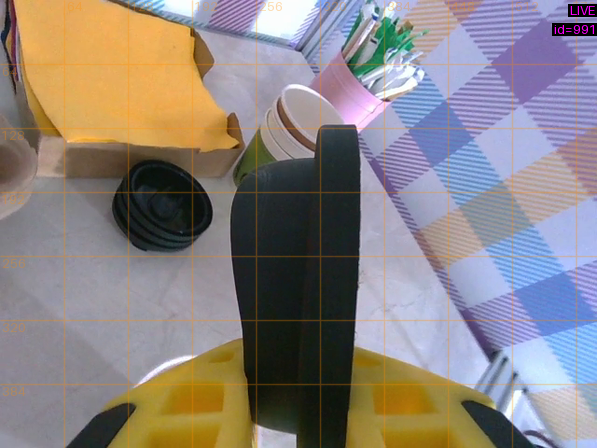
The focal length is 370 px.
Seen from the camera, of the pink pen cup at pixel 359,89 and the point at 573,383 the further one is the point at 573,383.
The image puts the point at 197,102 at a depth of 0.446 m.
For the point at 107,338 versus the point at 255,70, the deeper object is the point at 255,70.
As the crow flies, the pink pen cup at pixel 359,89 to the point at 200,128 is 0.213 m.
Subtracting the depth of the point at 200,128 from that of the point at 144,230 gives -0.096 m.
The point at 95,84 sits 0.370 m from the camera.
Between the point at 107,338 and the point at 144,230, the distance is 0.095 m.
